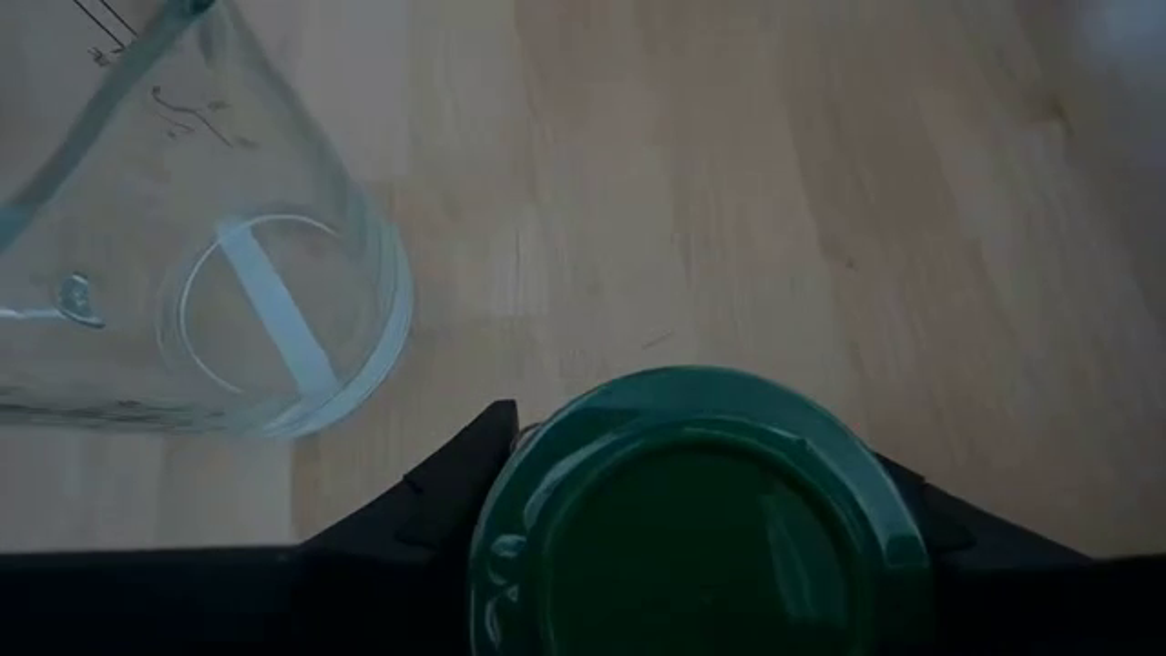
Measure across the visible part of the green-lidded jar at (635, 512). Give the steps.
Physical span ≈ 4.6 cm
Edges: (483, 512), (908, 512)
Span in the image = 908 - 483 = 425 px
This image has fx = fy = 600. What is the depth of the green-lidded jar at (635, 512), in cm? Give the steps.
Distance from the camera = focal length · physical span / span in the image = 600 · 4.6 / 425 = 6.5 cm
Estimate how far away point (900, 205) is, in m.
0.188
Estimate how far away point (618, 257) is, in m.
0.192
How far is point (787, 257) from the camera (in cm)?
18.7
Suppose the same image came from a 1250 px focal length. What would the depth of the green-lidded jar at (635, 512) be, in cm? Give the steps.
Distance from the camera = focal length · physical span / span in the image = 1250 · 4.6 / 425 = 13.5 cm
